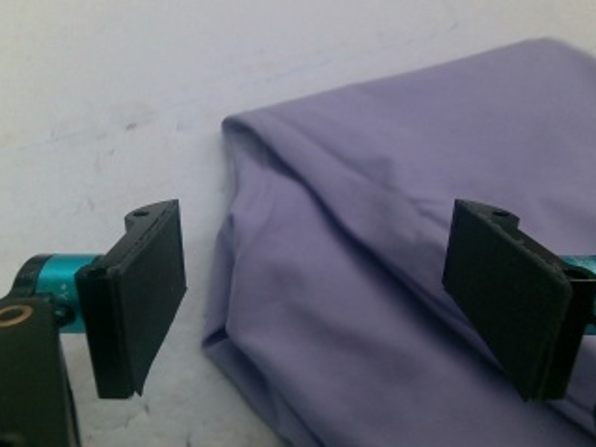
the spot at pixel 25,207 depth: 5 inches
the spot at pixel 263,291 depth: 4 inches
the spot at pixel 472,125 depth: 7 inches
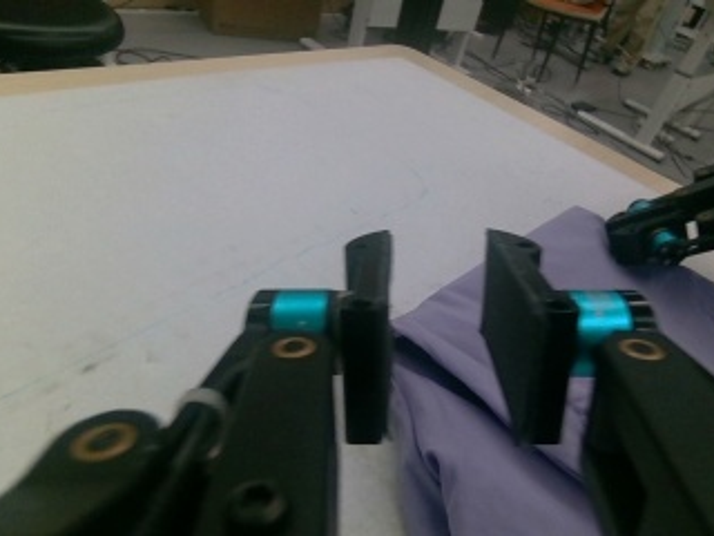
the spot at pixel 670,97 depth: 88 inches
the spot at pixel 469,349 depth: 8 inches
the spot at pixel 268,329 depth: 3 inches
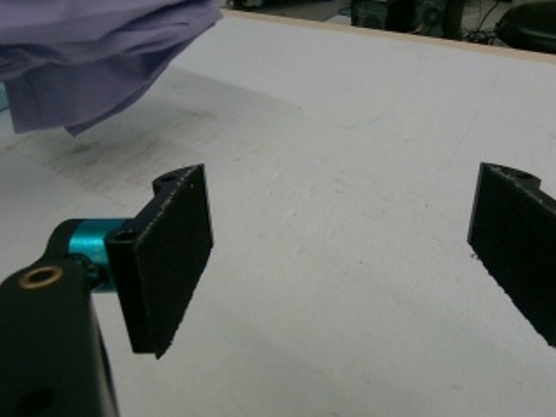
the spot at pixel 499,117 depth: 12 inches
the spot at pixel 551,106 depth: 12 inches
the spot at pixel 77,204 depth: 12 inches
